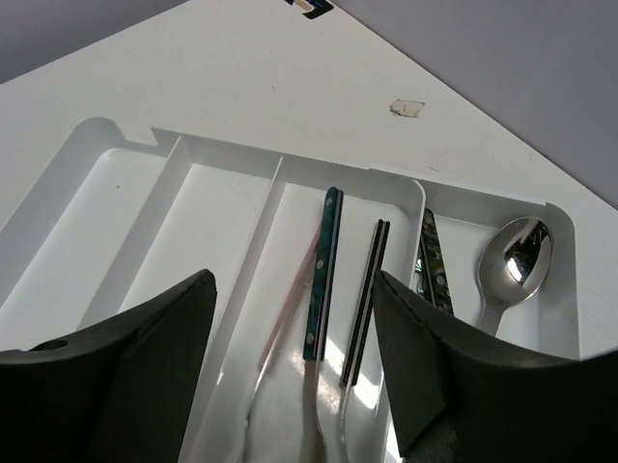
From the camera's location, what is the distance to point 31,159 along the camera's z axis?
0.314 metres

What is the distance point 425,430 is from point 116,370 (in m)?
0.066

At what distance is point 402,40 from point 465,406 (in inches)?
15.11

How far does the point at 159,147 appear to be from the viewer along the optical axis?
30.1 centimetres

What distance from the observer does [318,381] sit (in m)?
0.228

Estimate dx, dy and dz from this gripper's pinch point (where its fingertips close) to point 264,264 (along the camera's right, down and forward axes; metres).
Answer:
(-0.025, 0.003, 0.115)

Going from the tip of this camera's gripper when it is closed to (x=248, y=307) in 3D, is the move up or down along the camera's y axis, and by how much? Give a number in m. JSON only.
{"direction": "down", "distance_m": 0.030}

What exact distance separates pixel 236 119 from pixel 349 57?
0.432 feet

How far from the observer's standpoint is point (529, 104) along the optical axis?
0.300 metres

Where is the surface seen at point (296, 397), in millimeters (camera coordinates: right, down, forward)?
(-7, 96, 225)

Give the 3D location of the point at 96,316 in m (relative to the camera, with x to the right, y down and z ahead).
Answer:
(-0.135, 0.050, 0.238)

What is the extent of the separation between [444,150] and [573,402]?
0.301 meters

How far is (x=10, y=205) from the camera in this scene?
0.294m

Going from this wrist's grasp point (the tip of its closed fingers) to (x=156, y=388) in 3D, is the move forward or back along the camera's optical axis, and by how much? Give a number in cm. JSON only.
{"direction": "back", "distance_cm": 5.7}

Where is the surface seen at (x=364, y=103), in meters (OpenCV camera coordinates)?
(0.050, -0.121, 0.341)

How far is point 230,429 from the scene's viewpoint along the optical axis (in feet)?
0.715

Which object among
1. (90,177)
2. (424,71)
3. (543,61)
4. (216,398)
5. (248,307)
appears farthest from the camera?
(424,71)

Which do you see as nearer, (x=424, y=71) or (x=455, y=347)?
(x=455, y=347)

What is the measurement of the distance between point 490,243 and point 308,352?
0.144 m

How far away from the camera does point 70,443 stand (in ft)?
0.208

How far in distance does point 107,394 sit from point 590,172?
0.347 m

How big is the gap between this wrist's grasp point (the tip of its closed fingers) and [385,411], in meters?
0.110

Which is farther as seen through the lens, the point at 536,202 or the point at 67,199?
the point at 67,199

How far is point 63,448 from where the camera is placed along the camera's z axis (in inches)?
2.46

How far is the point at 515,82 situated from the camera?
30.0cm

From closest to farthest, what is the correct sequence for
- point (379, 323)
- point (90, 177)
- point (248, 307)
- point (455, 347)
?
point (455, 347)
point (379, 323)
point (248, 307)
point (90, 177)
